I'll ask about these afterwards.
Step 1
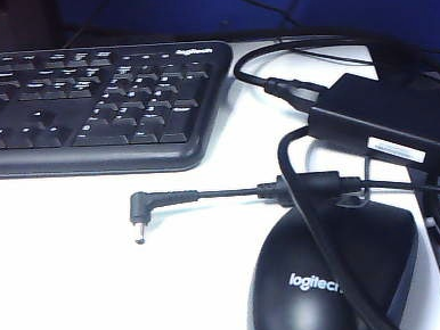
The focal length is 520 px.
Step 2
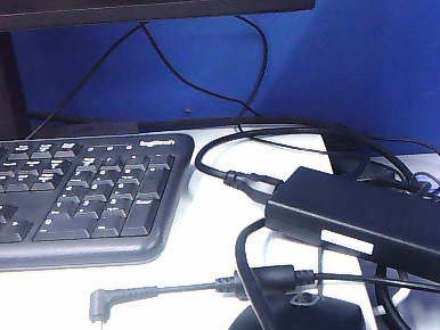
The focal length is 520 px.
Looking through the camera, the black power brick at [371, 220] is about 331 mm away.
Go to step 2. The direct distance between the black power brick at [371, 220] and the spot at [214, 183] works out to 155 mm.
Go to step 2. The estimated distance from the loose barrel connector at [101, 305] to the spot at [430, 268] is 194 mm.
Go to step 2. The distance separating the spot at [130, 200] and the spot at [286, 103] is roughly 267 mm.
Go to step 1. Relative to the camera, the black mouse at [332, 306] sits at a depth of 180 mm.
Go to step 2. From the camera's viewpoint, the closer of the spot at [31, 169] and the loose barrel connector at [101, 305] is the loose barrel connector at [101, 305].
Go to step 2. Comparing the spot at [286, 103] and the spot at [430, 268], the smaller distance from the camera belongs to the spot at [430, 268].
